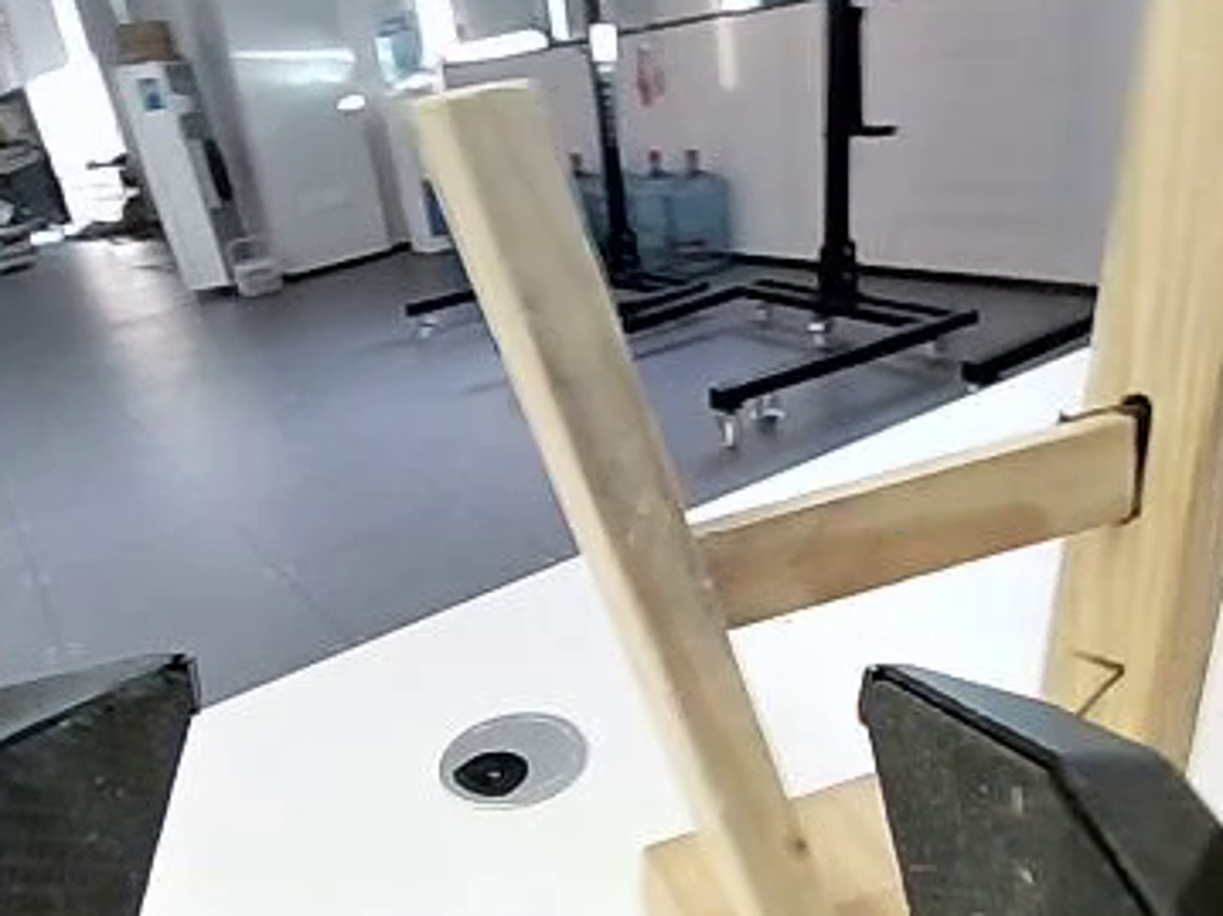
Input: Quick check: width of the thin wooden crossbars at 914,512?
Output: about 2.1 cm
Input: What would the thin wooden crossbars at 914,512 measure tip to tip?
Output: about 9.1 cm
Input: depth of the thin wooden crossbars at 914,512
Output: about 20.1 cm
